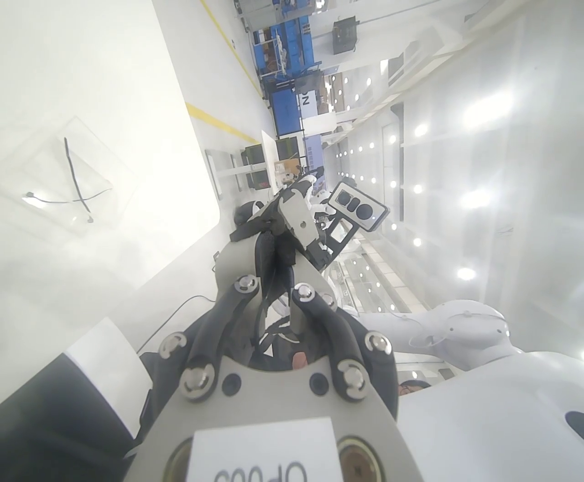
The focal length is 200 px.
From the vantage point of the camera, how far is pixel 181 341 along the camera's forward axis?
0.246 ft

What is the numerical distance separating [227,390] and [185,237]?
0.430m

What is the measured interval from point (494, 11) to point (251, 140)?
13.700 ft

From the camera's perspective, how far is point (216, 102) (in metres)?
2.383

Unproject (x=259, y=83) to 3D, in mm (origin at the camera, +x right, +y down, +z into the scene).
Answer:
(-496, -3681, 4802)

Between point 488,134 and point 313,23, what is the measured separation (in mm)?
3947

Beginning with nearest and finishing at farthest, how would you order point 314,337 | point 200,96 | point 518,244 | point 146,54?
1. point 314,337
2. point 146,54
3. point 200,96
4. point 518,244

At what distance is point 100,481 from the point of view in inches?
16.25

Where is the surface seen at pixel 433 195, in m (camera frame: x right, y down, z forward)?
(3.390, -0.972, 4.516)

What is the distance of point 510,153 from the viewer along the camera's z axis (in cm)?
321.8

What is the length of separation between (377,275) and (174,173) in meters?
6.174

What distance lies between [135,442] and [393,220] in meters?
6.429

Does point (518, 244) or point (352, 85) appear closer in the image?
point (518, 244)

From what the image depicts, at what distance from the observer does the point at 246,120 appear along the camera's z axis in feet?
11.344

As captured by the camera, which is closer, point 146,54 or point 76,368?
point 146,54

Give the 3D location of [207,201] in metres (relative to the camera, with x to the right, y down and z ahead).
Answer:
(-0.200, -0.103, 0.553)

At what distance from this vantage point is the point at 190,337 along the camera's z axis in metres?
0.078

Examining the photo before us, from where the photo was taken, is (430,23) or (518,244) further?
(430,23)

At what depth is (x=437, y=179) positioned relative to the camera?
14.398 ft

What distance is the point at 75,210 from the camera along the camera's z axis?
0.793 feet

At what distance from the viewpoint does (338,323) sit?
0.078m

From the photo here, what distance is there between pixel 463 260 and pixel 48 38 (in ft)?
17.905

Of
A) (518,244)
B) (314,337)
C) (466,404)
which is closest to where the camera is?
(314,337)
